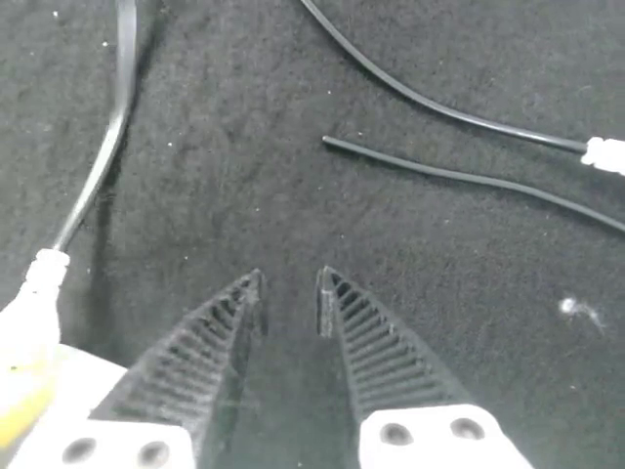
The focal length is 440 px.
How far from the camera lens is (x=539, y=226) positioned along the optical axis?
5.70 inches

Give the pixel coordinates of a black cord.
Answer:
[439, 106]

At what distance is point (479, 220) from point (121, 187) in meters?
0.126

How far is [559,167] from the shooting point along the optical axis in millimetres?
145

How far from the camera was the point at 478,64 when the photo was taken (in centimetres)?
15.0

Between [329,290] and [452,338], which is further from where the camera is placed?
[452,338]

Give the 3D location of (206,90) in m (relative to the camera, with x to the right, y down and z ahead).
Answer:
(-0.036, -0.050, 0.160)

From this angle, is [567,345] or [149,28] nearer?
[567,345]

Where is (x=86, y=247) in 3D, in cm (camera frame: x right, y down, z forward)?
(-8.1, 0.7, 16.2)

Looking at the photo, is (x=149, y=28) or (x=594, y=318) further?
(x=149, y=28)

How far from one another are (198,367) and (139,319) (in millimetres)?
79

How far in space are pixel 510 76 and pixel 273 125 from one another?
0.266 feet

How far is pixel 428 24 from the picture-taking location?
0.500ft

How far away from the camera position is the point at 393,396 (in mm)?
85

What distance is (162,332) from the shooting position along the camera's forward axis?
0.517 feet

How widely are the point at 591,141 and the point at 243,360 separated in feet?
0.419

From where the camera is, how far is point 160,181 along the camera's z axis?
160mm

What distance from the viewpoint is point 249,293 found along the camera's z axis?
11.6 cm
